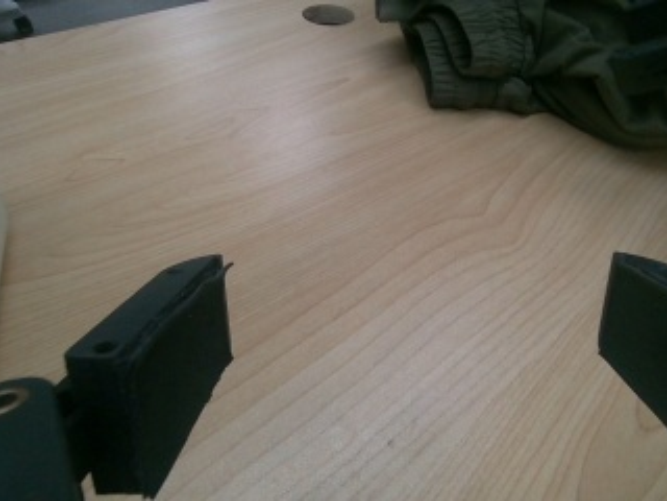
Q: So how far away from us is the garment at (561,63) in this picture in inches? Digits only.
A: 11.4
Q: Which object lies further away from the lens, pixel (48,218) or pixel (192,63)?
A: pixel (192,63)
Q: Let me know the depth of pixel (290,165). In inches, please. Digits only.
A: 10.8
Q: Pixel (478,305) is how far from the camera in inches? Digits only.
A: 8.3
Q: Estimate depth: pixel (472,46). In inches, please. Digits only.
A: 11.4
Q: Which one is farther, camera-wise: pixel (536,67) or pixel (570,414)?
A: pixel (536,67)
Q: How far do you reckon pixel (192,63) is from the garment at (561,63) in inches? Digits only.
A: 10.5
